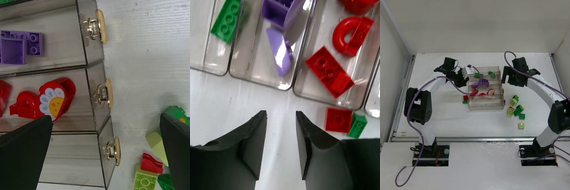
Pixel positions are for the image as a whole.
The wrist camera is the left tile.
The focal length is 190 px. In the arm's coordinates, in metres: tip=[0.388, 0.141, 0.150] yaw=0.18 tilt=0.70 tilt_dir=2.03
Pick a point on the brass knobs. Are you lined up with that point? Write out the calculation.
Brass knobs: pixel (104, 92)
Spot straight below the gripper: (128, 90)
Gap right in the picture ≈ -0.025 m
Gap up in the picture ≈ 0.004 m
Picture right, in the arm's axes = (cos(yaw), sin(yaw)) = (cos(0.18), sin(0.18)) = (0.984, 0.179)
Picture up, in the arm's axes = (-sin(yaw), cos(yaw)) = (-0.179, 0.984)
Move = gap right · picture right + gap up · picture up = -0.025 · (0.984, 0.179) + 0.004 · (-0.179, 0.984) = (-0.025, -0.001) m
Target = tip + move = (0.388, 0.141) + (-0.025, -0.001) = (0.363, 0.140) m
Length of the move = √((-0.025)² + (-0.001)²) = 0.025 m
Lined up (within 0.02 m)? 0.025 ≥ 0.02, so no
